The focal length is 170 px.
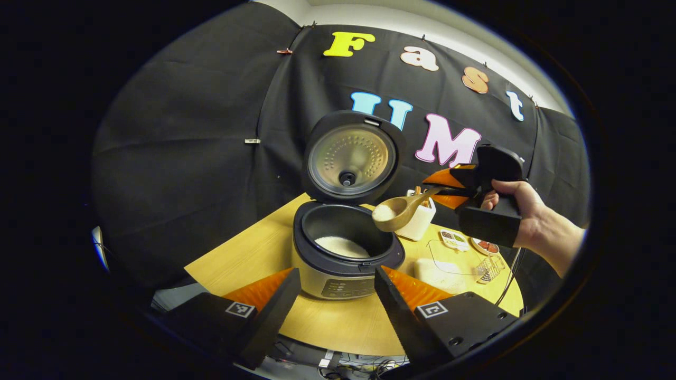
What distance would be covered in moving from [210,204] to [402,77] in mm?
1241

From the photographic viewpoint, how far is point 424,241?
0.596 m

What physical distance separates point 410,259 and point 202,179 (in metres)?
0.911

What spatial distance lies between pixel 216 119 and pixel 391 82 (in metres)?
0.890

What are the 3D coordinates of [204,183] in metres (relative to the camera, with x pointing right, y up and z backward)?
(-0.604, 0.048, -0.595)

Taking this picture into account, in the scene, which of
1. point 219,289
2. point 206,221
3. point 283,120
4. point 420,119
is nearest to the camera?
point 219,289

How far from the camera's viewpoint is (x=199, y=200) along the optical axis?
587mm

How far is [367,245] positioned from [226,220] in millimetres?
779

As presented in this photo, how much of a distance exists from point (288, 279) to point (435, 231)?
78.4 cm

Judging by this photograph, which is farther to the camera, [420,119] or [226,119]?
[420,119]

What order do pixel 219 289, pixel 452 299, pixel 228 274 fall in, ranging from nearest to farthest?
pixel 452 299 → pixel 219 289 → pixel 228 274

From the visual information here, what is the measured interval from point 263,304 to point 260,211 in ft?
3.169

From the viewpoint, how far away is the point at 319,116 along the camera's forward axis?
81.8 cm

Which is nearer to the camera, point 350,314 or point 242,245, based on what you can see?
point 350,314

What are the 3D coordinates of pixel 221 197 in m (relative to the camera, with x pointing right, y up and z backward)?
(-0.592, -0.029, -0.715)

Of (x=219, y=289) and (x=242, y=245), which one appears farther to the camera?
(x=242, y=245)

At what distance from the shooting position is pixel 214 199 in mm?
676

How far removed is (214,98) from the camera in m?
0.465

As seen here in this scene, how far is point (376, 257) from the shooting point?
26.6cm

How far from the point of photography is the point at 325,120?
0.950 ft

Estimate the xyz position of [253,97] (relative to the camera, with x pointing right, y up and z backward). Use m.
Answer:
(-0.446, 0.572, -0.681)

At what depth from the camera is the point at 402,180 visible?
82.7 cm

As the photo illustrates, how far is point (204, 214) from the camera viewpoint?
2.053 ft
